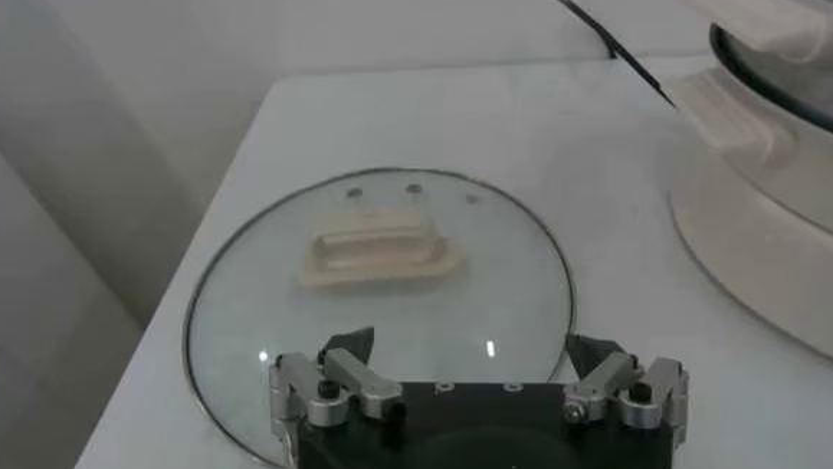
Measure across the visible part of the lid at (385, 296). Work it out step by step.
Actual size ≈ 28.4 cm
Opposite edges: (184, 360), (555, 243)
Size in the image = √((555 − 184)² + (360 − 243)²) = 389 px
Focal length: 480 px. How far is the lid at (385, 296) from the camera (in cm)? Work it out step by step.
Distance from the camera = focal length × actual size / size in the image = 480 × 28.4 / 389 = 35.0 cm
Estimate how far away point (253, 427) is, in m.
0.283
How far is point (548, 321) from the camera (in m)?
0.330
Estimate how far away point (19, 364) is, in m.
0.532
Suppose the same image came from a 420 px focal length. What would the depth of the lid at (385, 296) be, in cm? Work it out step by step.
Distance from the camera = focal length × actual size / size in the image = 420 × 28.4 / 389 = 30.7 cm
